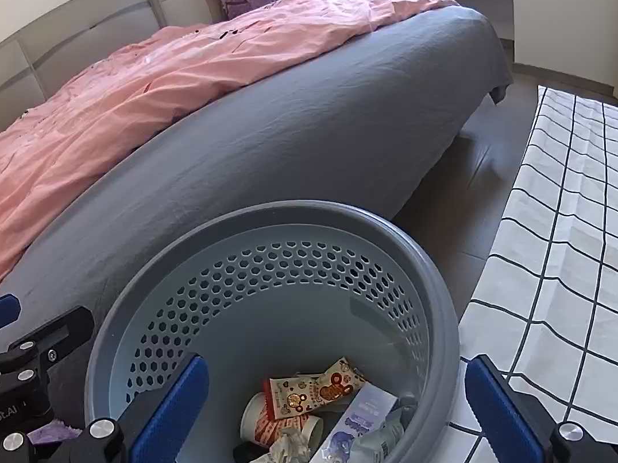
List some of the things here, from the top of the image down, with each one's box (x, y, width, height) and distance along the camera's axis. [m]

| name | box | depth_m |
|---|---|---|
| red snack wrapper | [264, 357, 102, 62] | 0.381 |
| paper cup | [240, 392, 83, 60] | 0.362 |

